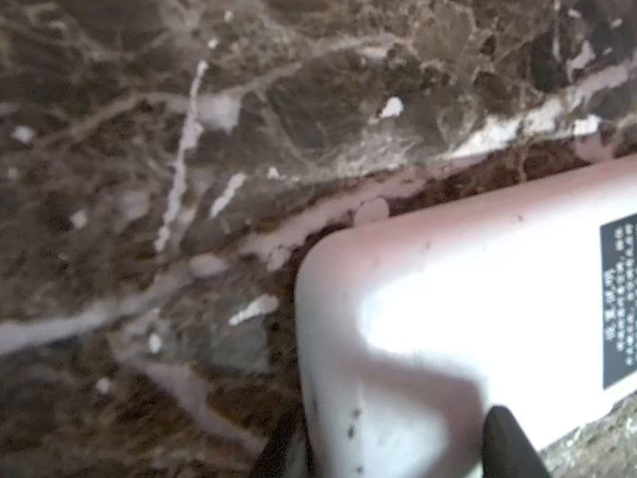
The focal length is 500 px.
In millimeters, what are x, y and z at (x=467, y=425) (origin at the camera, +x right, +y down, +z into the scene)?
(29, 33, 98)

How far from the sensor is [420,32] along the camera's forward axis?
0.097 m

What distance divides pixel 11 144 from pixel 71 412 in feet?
0.134

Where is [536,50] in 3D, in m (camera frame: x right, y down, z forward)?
(0.052, -0.042, 0.108)

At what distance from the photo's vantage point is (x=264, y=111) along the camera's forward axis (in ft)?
0.296

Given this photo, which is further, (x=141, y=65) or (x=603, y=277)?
(x=603, y=277)

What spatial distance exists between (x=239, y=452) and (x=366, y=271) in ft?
0.142

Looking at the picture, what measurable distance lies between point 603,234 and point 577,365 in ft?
0.090

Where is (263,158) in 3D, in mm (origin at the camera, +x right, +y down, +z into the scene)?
(-10, -14, 92)

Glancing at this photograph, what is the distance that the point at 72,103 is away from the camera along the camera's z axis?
8.1 centimetres

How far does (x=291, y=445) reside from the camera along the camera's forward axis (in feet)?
0.296

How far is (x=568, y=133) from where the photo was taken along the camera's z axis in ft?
0.382

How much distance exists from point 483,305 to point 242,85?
58 millimetres

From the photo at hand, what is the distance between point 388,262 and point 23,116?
0.195 ft

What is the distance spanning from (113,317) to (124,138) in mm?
28

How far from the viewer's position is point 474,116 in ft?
0.347

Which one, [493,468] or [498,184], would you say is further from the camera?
[498,184]

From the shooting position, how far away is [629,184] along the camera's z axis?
10.4 cm

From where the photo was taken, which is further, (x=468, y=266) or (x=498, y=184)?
(x=498, y=184)

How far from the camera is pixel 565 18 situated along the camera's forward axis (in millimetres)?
109

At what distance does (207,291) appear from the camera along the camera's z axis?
95mm
